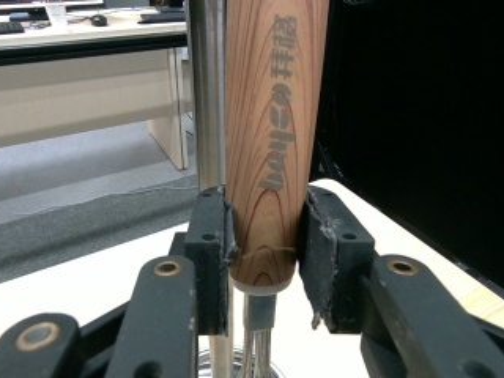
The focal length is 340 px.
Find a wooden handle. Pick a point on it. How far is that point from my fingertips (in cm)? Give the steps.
Where the fingertips would meet: at (265, 211), depth ≈ 11.4 cm
Wooden handle: at (276, 27), depth ≈ 8.2 cm
Ahead = object depth - fingertip depth = 8.2 - 11.4 = -3.2 cm
Right of the fingertips ≈ 0.0 cm
Down from the fingertips ≈ -4.6 cm
Distance = √(ahead² + right² + down²) = √((-3.2)² + 0.0² + (-4.6)²) = 5.6 cm
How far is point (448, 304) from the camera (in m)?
0.06
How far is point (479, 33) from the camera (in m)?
0.74
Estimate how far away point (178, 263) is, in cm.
7.5
